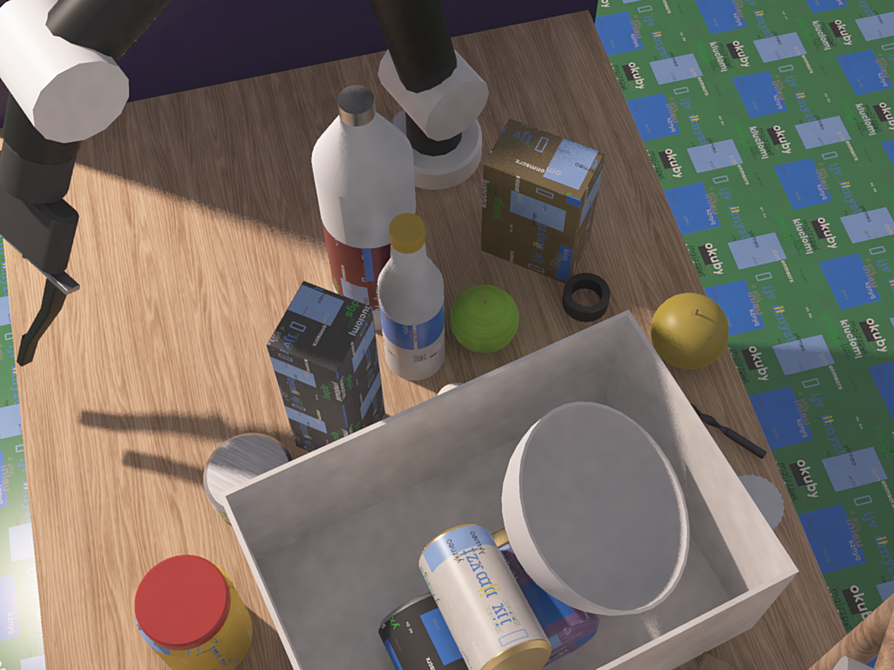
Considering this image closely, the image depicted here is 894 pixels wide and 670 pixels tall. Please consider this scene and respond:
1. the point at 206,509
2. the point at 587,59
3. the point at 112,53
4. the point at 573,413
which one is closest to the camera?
the point at 112,53

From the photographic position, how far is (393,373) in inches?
47.71

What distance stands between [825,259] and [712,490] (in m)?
1.351

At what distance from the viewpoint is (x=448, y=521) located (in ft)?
3.725

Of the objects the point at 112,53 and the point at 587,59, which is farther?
the point at 587,59

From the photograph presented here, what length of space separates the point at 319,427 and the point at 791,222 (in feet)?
4.777

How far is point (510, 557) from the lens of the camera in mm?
1030

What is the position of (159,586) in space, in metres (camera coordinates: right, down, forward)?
(-0.235, 0.206, 0.991)

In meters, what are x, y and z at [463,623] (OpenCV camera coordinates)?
(0.013, 0.227, 0.952)

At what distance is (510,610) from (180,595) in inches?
10.62

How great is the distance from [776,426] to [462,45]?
3.329 feet

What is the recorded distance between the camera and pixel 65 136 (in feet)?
3.058

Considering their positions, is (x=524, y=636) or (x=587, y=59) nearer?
(x=524, y=636)

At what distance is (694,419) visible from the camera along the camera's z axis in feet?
3.282

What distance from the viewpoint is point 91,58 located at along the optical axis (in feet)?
2.931

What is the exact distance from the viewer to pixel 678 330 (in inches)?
45.68

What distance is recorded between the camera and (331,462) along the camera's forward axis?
101.4 cm
